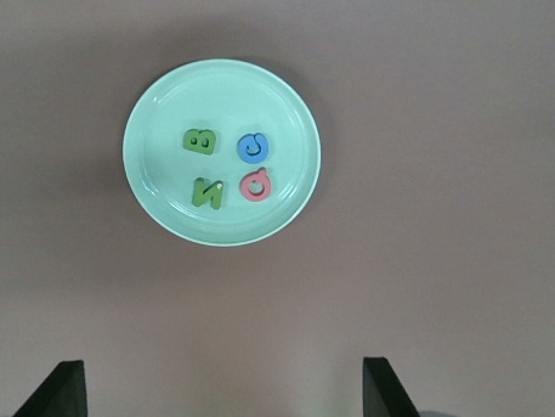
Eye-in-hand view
To line up with the blue letter at pixel (253,146), the gripper must shift right.
To line up with the pink letter at pixel (255,186), the gripper must shift right.
In the gripper's forward direction, the gap from the tips to the blue letter at pixel (253,146) measures 332 mm.
The pink letter at pixel (255,186) appears at a camera distance of 504 mm.
